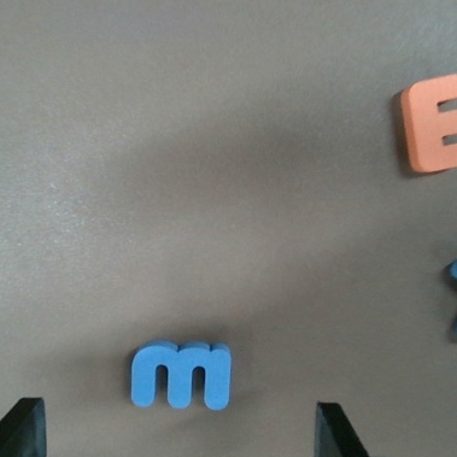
Query: How far should I advance the hand so its fingertips are level with the blue m-shaped letter at (188, 357) (centimeters)? Use a full sentence.
Result: Ignoring sideways offset, the blue m-shaped letter at (188, 357) is ahead of the fingertips along the gripper's pointing direction by 1.0 centimeters.
Query: For alignment with the blue m-shaped letter at (188, 357), how much vertical motion in the tool frame does the gripper need (centimeters)? Use a full sentence.
Result: Measured in the wrist cam image, the blue m-shaped letter at (188, 357)'s vertical distance from the end effector's aim line is 2.1 centimeters up.
